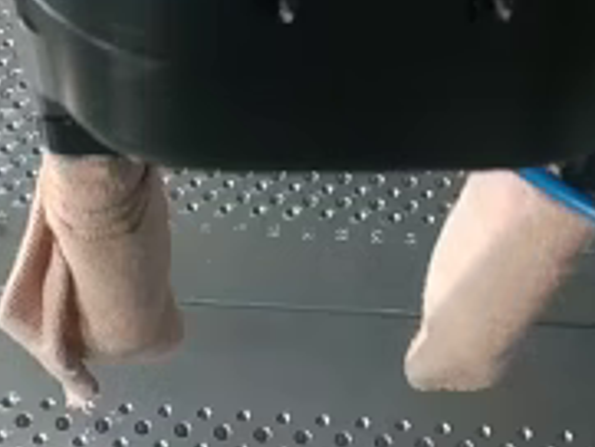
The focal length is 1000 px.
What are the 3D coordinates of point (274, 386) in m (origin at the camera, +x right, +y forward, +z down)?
(-0.012, 0.517, 0.085)

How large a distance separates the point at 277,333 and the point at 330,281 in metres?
0.048

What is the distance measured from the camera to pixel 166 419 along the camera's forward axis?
502mm

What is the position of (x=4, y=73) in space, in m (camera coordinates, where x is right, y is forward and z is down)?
(-0.197, 0.670, -0.101)

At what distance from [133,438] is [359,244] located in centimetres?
17.8

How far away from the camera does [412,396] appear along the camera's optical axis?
516 mm

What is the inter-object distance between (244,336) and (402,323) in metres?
0.087

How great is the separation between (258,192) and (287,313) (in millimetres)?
93

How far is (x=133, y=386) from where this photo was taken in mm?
513

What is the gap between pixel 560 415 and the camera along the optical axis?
51.5 centimetres

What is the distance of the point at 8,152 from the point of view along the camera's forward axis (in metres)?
0.622

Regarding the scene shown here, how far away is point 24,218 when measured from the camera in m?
0.586

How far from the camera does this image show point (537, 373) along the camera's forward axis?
0.531m

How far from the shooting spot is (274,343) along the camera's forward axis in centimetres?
53.5

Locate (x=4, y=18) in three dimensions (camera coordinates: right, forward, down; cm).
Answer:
(-20.8, 70.7, -14.6)

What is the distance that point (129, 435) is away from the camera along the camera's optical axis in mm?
495

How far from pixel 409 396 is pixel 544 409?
69 mm
